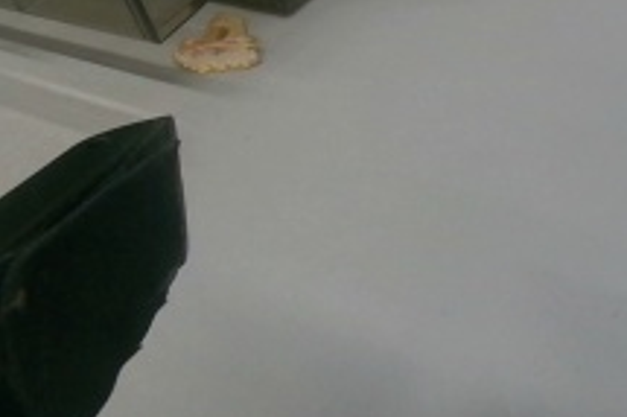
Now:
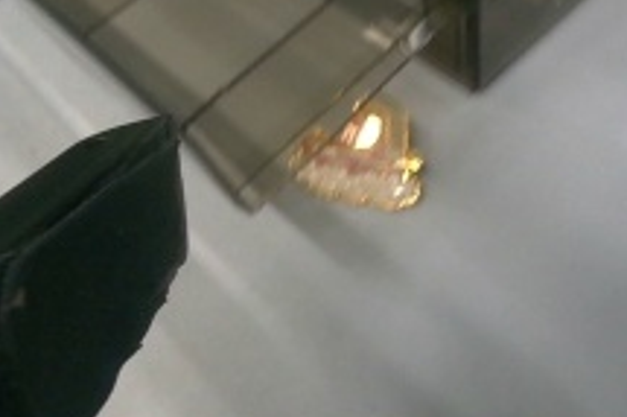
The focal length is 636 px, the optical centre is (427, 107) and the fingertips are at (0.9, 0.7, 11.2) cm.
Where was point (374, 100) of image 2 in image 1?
[218, 19]
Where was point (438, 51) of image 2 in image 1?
[253, 2]
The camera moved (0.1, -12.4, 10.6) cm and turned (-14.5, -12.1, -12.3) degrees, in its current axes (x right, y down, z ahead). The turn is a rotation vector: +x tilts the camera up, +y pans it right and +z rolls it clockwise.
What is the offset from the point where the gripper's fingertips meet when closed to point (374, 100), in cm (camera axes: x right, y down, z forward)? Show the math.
Match in image 1: (218, 19)
Lens distortion: small
Corrected for the turn = (218, 19) rotated by (14.5, 12.1, 12.3) degrees = (390, -177)
Shift in y = -177 − 100 = -277 px
Pixels from centre = -177 − 107 = -284 px
Depth = (focal length × move down − pixels from centre × move ahead) ÷ shift = (636 × (-12.4) − (-284) × 10.6) ÷ (-277) = (-7886.4 − (-3010.4)) ÷ (-277) = -4876 ÷ (-277) = 17.6 cm
Right of the camera = (x − centre x) × depth ÷ focal length = (374 − 427) × 17.6 ÷ 636 = -1.5 cm
Down from the camera = (y − centre y) × depth ÷ focal length = (100 − 107) × 17.6 ÷ 636 = -0.2 cm
From the fingertips = (right, down, depth) − fingertips = (-1.5, -0.2, 17.6) − (0.9, 0.7, 11.2) = (-2.4, -0.9, 6.4) cm
If I closed now, would that point be between the fingertips? no
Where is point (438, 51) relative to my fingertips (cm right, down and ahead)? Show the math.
Match in image 1: (253, 2)
Lens distortion: small
Corrected for the turn = (253, 2) rotated by (14.5, 12.1, 12.3) degrees = (428, -190)
Shift in y = -190 − 51 = -241 px
Pixels from centre = -190 − 107 = -297 px
Depth = (focal length × move down − pixels from centre × move ahead) ÷ shift = (636 × (-12.4) − (-297) × 10.6) ÷ (-241) = (-7886.4 − (-3148.2)) ÷ (-241) = -4738.2 ÷ (-241) = 19.7 cm
Right of the camera = (x − centre x) × depth ÷ focal length = (438 − 427) × 19.7 ÷ 636 = 0.3 cm
Down from the camera = (y − centre y) × depth ÷ focal length = (51 − 107) × 19.7 ÷ 636 = -1.7 cm
From the fingertips = (right, down, depth) − fingertips = (0.3, -1.7, 19.7) − (0.9, 0.7, 11.2) = (-0.6, -2.4, 8.5) cm
If I closed now, would that point be between the fingertips? no
